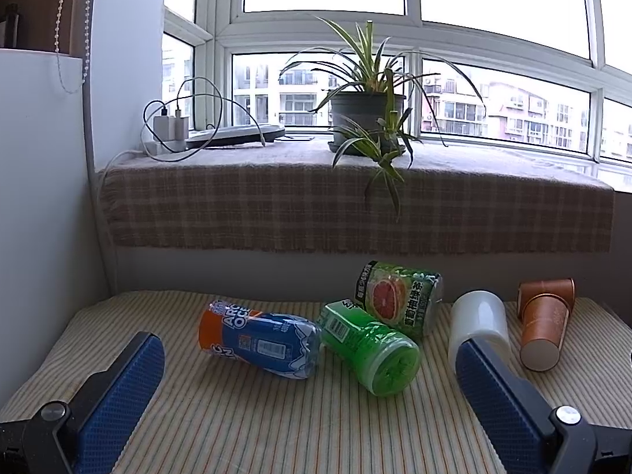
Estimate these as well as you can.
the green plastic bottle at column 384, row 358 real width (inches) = 2.1
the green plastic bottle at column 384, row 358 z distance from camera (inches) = 12.2
